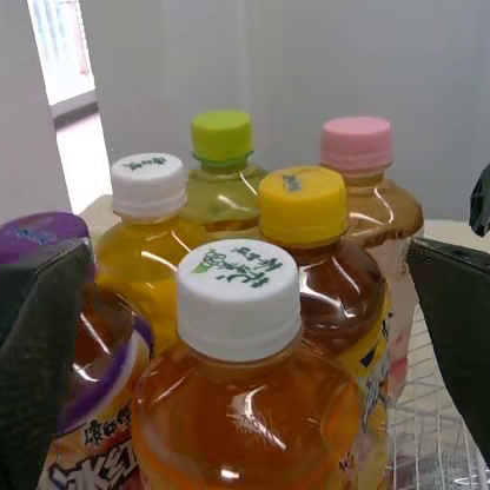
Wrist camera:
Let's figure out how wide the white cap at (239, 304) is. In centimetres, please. About 2.7cm across.
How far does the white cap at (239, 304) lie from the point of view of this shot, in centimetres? Looks like 9.5cm.
